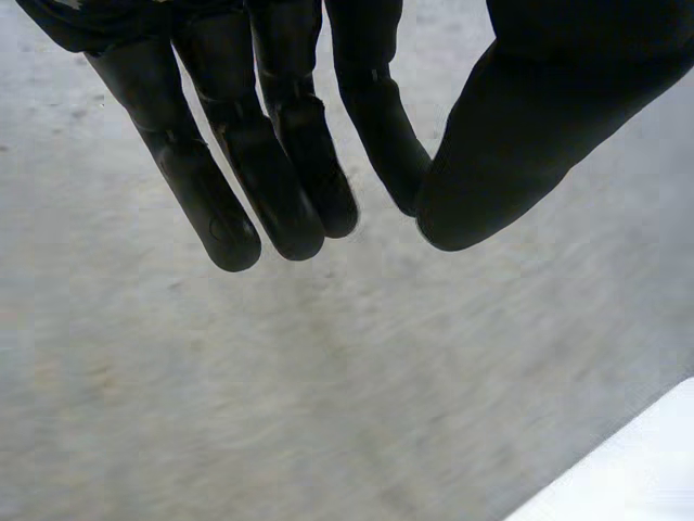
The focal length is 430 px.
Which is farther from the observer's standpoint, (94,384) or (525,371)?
(525,371)

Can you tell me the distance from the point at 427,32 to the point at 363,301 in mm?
571

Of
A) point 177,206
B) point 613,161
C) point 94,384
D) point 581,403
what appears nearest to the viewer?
point 94,384

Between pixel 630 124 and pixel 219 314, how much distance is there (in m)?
0.96

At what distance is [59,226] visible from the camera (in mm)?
550

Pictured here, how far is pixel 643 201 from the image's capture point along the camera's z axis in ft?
2.91

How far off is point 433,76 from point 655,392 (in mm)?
709

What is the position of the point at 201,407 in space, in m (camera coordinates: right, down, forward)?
(-0.187, 0.183, 0.540)

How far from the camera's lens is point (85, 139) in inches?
23.23

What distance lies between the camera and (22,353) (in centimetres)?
50.0

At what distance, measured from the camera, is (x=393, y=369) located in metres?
0.63

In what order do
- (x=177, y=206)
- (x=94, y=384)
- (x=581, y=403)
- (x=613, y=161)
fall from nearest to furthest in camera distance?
(x=94, y=384)
(x=177, y=206)
(x=581, y=403)
(x=613, y=161)

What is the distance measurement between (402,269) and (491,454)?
308mm

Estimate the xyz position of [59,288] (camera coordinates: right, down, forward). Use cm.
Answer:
(-36.3, 3.0, 53.0)

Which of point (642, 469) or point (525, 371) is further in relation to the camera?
point (525, 371)

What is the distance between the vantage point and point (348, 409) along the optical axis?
593 mm

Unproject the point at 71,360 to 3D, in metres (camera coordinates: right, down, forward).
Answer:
(-0.336, 0.117, 0.512)

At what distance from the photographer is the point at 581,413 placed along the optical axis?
701 millimetres

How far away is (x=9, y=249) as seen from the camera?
1.725ft

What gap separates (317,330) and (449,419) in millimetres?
239

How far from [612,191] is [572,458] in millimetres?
532

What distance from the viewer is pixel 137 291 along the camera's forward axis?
556 millimetres

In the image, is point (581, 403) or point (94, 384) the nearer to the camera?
point (94, 384)
